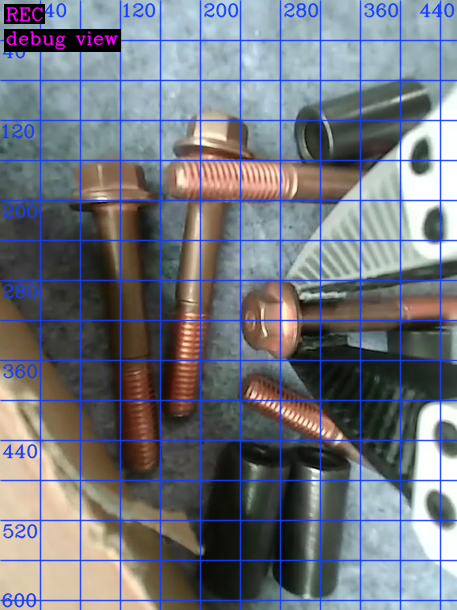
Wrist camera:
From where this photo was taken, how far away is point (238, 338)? The depth is 12.2 cm.
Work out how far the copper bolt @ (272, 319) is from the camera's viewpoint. 10.9 cm from the camera.
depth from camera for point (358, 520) Roughly 13.5 cm from the viewpoint.
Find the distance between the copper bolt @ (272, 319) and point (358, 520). Looks like 7.4 cm.
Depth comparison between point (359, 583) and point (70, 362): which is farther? That would be point (359, 583).
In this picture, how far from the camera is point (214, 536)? Looks like 11.0 cm.
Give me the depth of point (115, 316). Around 10.4 cm.
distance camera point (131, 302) I'd say 10.4 cm.
